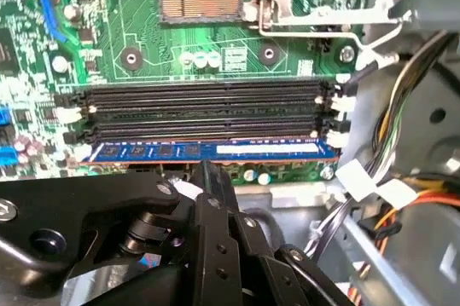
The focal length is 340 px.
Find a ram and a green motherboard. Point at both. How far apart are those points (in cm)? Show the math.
Ram: pixel (210, 151), depth ≈ 18.3 cm
Green motherboard: pixel (19, 39), depth ≈ 17.5 cm
Difference in the image plane ≈ 11.6 cm
Depth difference = 18.3 − 17.5 = 0.8 cm
Distance = √(difference in the image plane² + depth difference²) = √(11.6² + 0.8²) = 11.6 cm
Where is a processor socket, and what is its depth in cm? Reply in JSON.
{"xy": [197, 1], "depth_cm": 16.9}
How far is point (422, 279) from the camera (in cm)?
21.3
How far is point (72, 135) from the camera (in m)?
0.182
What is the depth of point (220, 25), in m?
0.176
